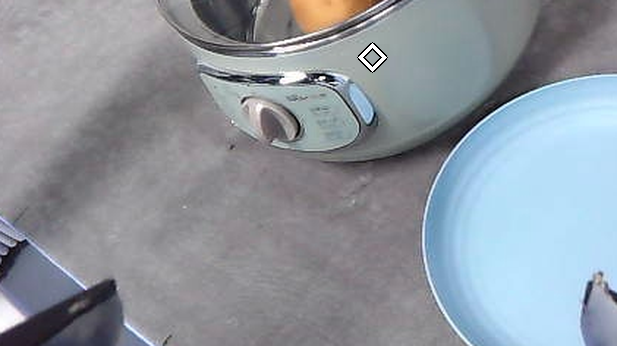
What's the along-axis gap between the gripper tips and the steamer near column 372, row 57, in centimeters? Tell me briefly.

Around 25.2 cm forward.

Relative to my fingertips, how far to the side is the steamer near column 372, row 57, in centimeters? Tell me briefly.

1.1 cm right.

